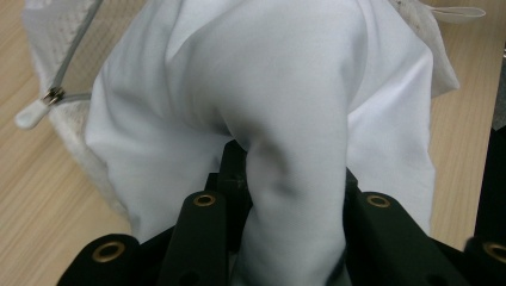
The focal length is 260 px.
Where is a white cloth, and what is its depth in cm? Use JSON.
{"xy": [287, 75], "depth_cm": 7.0}
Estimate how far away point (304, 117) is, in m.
0.067
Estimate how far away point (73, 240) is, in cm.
17.5
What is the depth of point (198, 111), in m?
0.093
